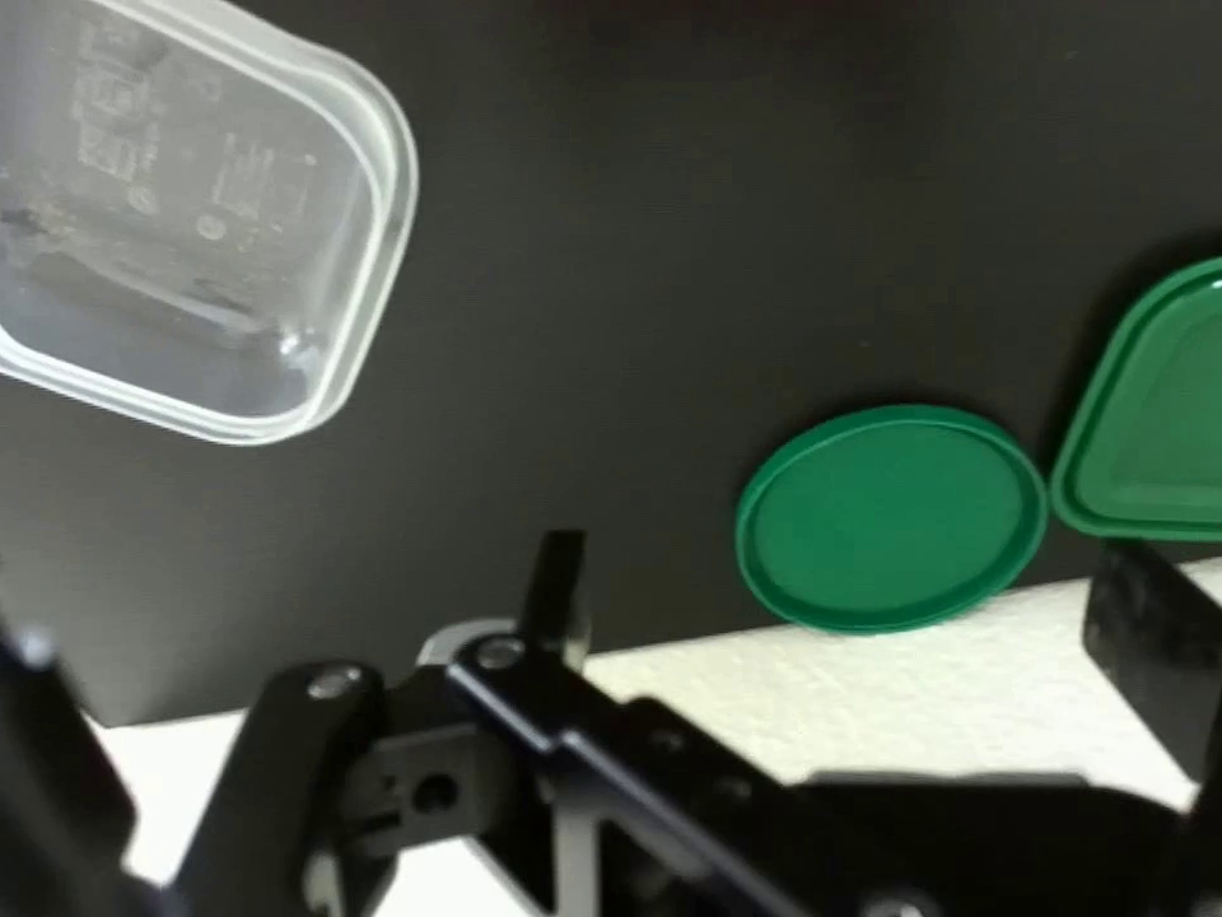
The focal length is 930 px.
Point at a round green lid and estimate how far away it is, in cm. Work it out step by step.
Pixel: (890, 520)
Endpoints: (738, 549), (1042, 488)
Size in the image = sqrt((1042 - 738)^2 + (549 - 488)^2) = 310 px
Physical size: about 8.7 cm
Distance from the camera = focal length * physical size / size in the image = 930 * 8.7 / 310 = 26.1 cm
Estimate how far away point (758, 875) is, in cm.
7.2
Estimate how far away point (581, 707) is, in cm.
9.7
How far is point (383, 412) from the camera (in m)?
0.244
